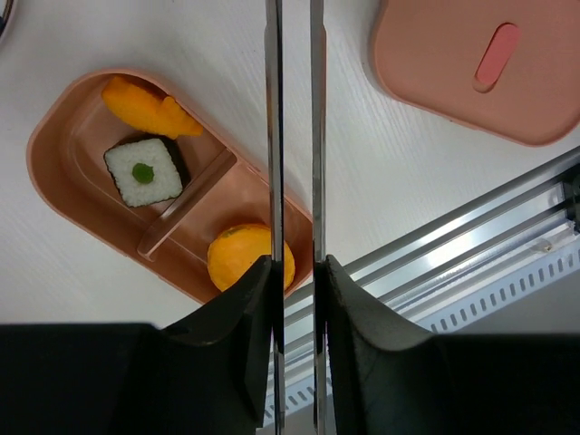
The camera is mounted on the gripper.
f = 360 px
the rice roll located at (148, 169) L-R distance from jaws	9.5 cm to the left
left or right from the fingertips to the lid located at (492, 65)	right
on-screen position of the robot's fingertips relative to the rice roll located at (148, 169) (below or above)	below
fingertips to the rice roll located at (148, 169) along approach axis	8.6 cm
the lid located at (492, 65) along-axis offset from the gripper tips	16.8 cm
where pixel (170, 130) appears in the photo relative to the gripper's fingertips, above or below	above
